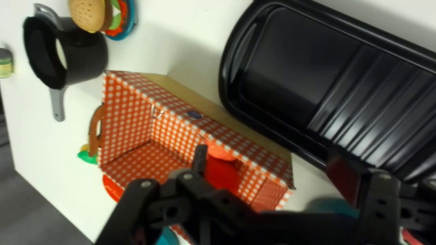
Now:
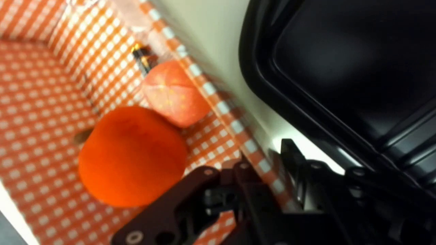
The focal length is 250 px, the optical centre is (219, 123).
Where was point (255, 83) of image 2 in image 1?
[230, 109]
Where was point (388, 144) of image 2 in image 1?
[307, 128]
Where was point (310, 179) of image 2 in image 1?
on the gripper
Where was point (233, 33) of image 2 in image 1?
[215, 82]
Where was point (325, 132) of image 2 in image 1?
[268, 128]
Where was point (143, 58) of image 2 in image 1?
hidden
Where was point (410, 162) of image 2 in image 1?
[320, 135]
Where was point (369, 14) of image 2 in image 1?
[278, 64]
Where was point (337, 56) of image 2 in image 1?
[270, 86]
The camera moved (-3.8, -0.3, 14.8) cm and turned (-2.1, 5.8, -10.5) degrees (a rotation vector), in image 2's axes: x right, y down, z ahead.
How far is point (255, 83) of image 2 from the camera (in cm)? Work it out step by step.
Same point in image 1: (230, 109)
Lens distortion: small
Without the rotation = (230, 109) rotated by (2.1, -5.8, 10.5) degrees = (208, 100)
Shift in x = 208 - 255 = -47 px
Pixels from centre = 208 - 219 = -11 px
Depth = (focal length * move right - pixels from centre * move ahead) / shift = (250 * (-3.8) - (-11) * 14.8) / (-47) = (-950 - (-162.8)) / (-47) = -787.2 / (-47) = 16.7 cm
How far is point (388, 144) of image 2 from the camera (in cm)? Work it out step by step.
Same point in image 1: (307, 128)
Lens distortion: small
Without the rotation = (307, 128) rotated by (2.1, -5.8, 10.5) degrees = (278, 132)
Shift in x = 278 - 388 = -110 px
Pixels from centre = 278 - 219 = 59 px
Depth = (focal length * move right - pixels from centre * move ahead) / shift = (250 * (-3.8) - 59 * 14.8) / (-110) = (-950 - 873.2) / (-110) = -1823.2 / (-110) = 16.6 cm
